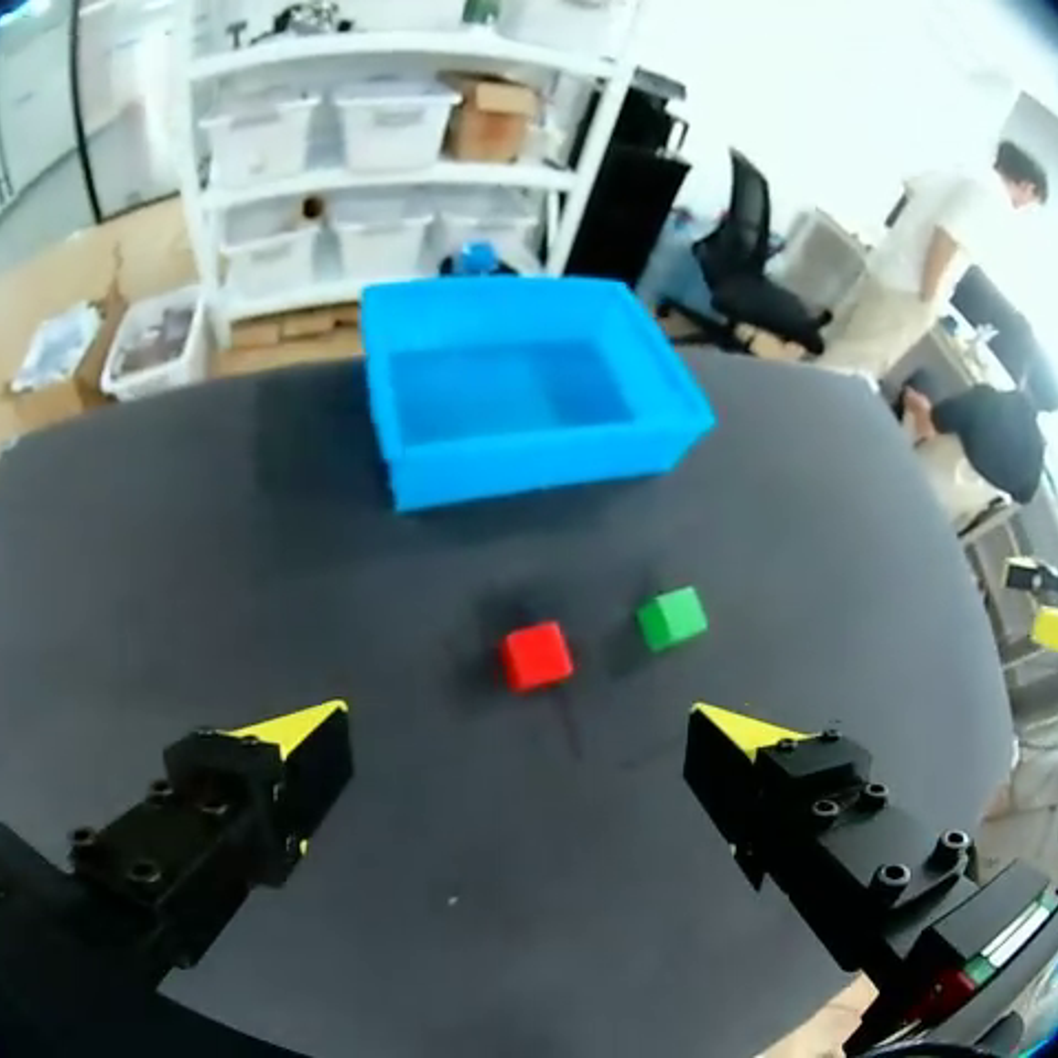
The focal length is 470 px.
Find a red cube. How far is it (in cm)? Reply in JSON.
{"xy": [534, 651], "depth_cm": 25.1}
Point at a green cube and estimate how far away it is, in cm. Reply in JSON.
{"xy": [671, 618], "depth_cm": 27.8}
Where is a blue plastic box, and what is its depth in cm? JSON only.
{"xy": [510, 384], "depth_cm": 37.1}
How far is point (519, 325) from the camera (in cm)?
37.6
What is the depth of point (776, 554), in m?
0.361
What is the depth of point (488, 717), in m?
0.255
